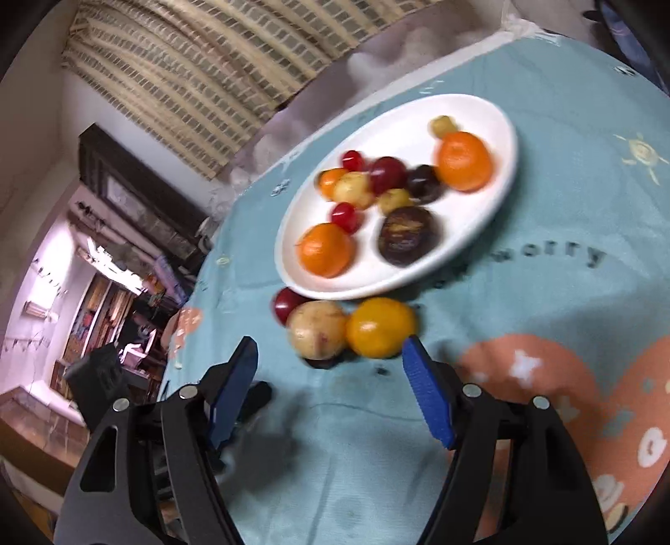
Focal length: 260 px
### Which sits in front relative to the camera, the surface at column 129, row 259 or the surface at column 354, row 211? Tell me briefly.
I'd say the surface at column 354, row 211.

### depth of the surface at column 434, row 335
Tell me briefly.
Roughly 14 cm from the viewpoint.

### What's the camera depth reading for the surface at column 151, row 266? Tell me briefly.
About 206 cm.

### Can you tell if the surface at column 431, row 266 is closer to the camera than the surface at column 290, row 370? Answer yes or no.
Yes.

